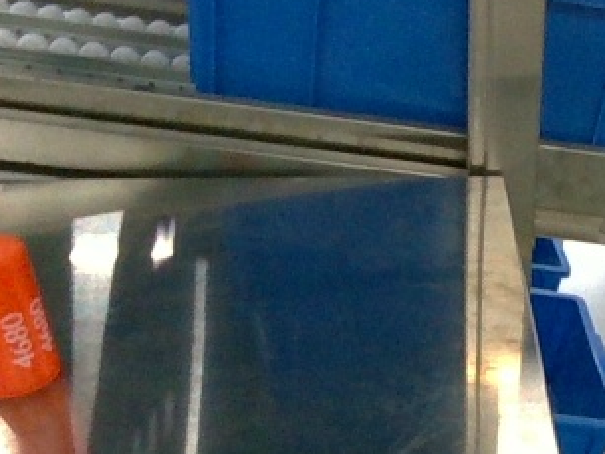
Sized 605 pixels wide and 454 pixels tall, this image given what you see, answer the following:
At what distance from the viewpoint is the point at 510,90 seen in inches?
27.80

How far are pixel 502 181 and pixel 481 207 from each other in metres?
0.058

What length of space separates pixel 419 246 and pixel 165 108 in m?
0.321

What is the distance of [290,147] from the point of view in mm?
805

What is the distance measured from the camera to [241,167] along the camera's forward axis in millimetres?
803

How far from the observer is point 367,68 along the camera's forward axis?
82.2cm

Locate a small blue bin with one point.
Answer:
(578,387)

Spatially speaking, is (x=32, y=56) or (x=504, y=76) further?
(x=32, y=56)

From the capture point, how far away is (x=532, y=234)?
2.459ft

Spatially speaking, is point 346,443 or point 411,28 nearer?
point 346,443

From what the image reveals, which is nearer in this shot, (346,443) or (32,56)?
(346,443)

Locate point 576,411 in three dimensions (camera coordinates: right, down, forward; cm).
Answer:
(41.8, 28.3, 115.5)

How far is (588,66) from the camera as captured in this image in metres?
0.771

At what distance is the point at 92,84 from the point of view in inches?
32.76

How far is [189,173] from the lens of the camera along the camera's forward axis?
814mm

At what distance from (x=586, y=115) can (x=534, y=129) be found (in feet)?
0.367

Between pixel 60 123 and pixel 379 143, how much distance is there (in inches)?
11.91

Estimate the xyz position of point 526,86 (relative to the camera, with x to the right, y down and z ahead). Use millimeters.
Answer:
(200, -126, 701)
